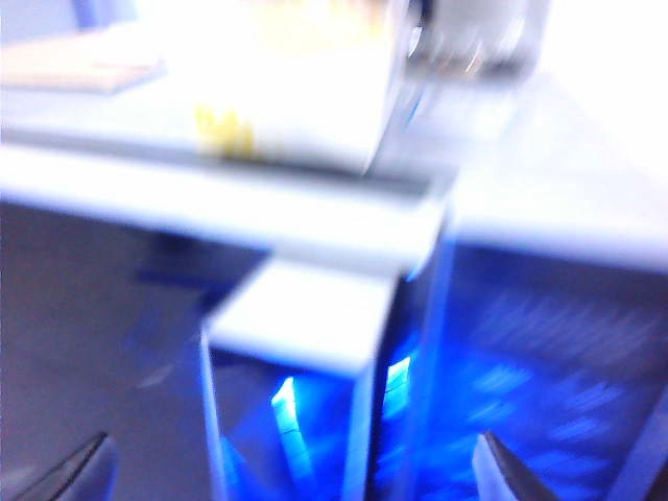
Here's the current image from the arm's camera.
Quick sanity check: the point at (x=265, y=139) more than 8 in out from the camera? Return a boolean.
false

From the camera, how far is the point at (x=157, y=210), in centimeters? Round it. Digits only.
14

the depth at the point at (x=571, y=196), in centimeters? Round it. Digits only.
14

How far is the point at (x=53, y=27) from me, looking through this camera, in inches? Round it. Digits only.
25

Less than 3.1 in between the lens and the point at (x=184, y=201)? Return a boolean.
false

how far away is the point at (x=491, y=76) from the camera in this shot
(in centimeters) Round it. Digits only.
29

